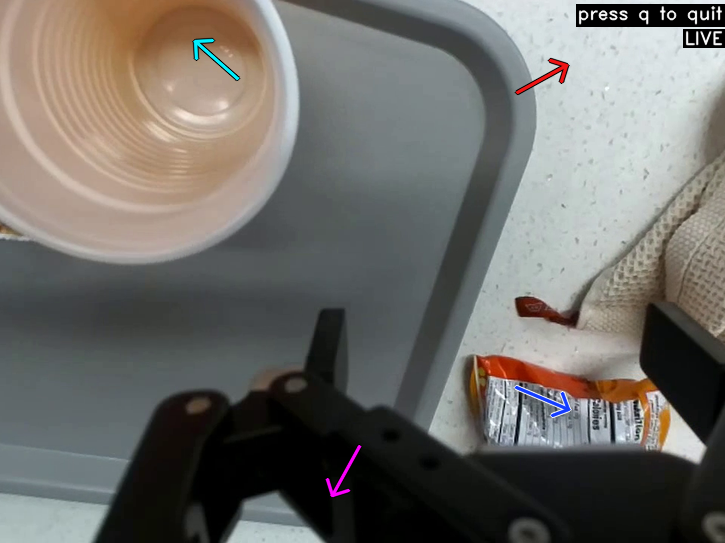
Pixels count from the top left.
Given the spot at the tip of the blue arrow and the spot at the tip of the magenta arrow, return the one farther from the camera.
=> The spot at the tip of the blue arrow is farther.
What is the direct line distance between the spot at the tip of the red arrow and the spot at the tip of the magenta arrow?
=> Somewhere around 23.7 cm.
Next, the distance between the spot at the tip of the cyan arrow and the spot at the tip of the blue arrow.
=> Close to 25.5 cm.
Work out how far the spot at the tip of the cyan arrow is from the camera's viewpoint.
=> The spot at the tip of the cyan arrow sits about 24.4 cm away.
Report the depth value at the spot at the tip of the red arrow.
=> 26.2 cm or so.
